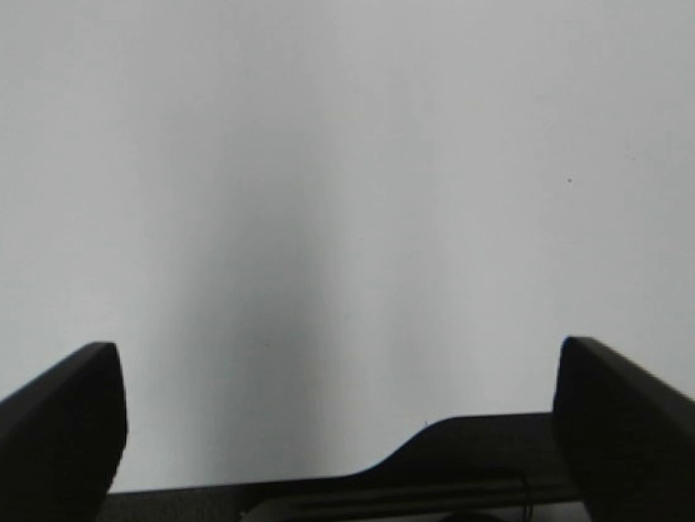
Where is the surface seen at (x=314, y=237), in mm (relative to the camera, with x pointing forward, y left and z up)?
(311, 17, 12)

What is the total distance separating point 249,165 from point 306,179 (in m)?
0.030

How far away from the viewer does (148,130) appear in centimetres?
29.7

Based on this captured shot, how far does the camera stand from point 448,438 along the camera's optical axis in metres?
0.336

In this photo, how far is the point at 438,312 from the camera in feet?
1.056

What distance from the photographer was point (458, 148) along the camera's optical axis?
0.334 metres

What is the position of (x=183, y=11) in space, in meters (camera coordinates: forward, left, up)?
(0.306, 0.083, 0.126)

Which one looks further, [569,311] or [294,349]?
[569,311]

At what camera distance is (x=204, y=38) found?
0.307 meters

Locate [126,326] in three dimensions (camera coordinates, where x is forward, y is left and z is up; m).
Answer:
(0.286, 0.101, -0.030)

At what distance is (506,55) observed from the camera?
13.54 inches

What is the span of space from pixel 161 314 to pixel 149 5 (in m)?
0.153

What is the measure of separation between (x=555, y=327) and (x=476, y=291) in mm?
50

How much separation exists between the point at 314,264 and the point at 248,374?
6.2cm

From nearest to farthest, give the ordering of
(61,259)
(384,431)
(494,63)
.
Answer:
1. (61,259)
2. (384,431)
3. (494,63)

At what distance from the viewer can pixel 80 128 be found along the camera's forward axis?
290 mm

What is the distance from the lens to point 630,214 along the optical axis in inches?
14.12

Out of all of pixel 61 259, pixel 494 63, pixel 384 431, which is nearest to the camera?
pixel 61 259

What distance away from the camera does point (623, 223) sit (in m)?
0.358

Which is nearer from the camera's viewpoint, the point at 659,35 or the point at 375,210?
the point at 375,210

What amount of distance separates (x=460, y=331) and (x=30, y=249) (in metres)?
0.210

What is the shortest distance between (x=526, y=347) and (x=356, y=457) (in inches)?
4.18

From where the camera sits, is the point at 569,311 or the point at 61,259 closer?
the point at 61,259
